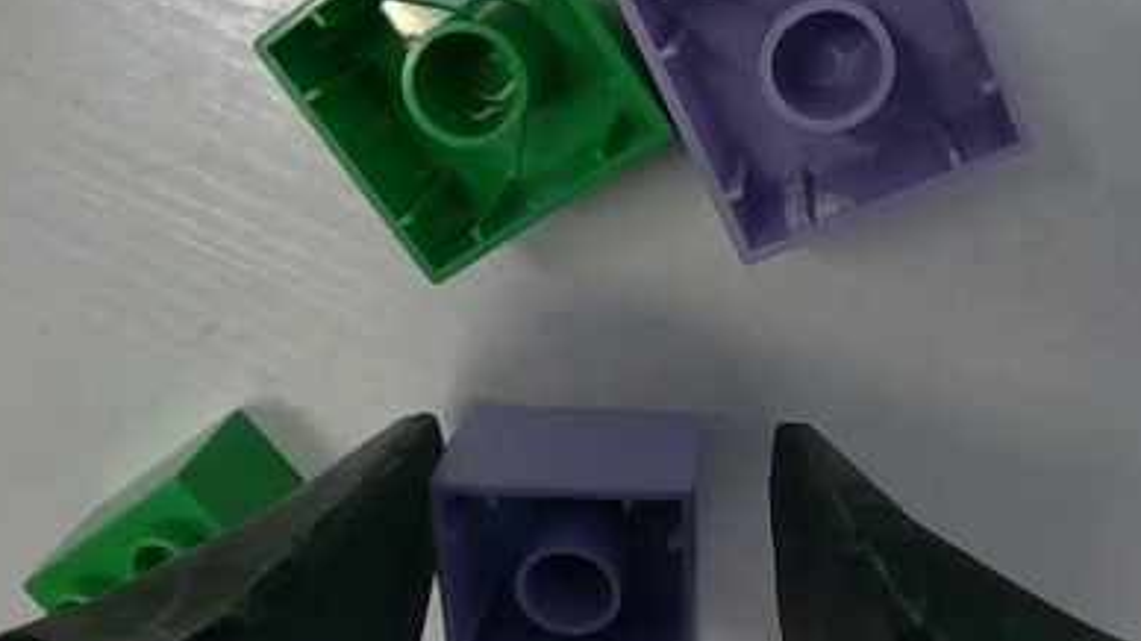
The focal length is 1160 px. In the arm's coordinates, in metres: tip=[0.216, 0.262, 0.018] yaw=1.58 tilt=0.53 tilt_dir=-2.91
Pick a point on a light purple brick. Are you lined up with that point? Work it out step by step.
Light purple brick: pixel (571, 554)
Going straight down, the gripper lands at: (603, 449)
Offset right in the picture ≈ -0.003 m
Offset up in the picture ≈ -0.012 m
Picture right, in the arm's axes = (cos(yaw), sin(yaw)) = (cos(1.58), sin(1.58)) = (-0.009, 1.000)
Picture up, in the arm's axes = (-sin(yaw), cos(yaw)) = (-1.000, -0.009)
Move = offset right × picture right + offset up × picture up = -0.003 × (-0.009, 1.000) + (-0.012) × (-1.000, -0.009) = (0.012, -0.003) m
Goal = tip + move = (0.216, 0.262) + (0.012, -0.003) = (0.228, 0.259) m
Length of the move = √(0.012² + (-0.003)²) = 0.012 m
Lined up (within 0.02 m)? 0.012 < 0.02, so yes
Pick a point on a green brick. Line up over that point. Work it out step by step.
Green brick: pixel (469, 69)
Going straight down, the gripper lands at: (603, 449)
Offset right in the picture ≈ -0.014 m
Offset up in the picture ≈ 0.049 m
Picture right, in the arm's axes = (cos(yaw), sin(yaw)) = (cos(1.58), sin(1.58)) = (-0.009, 1.000)
Picture up, in the arm's axes = (-sin(yaw), cos(yaw)) = (-1.000, -0.009)
Move = offset right × picture right + offset up × picture up = -0.014 × (-0.009, 1.000) + 0.049 × (-1.000, -0.009) = (-0.049, -0.014) m
Goal = tip + move = (0.216, 0.262) + (-0.049, -0.014) = (0.167, 0.248) m
Length of the move = √((-0.049)² + (-0.014)²) = 0.051 m
Lined up before moving (within 0.02 m)? 0.051 ≥ 0.02, so no
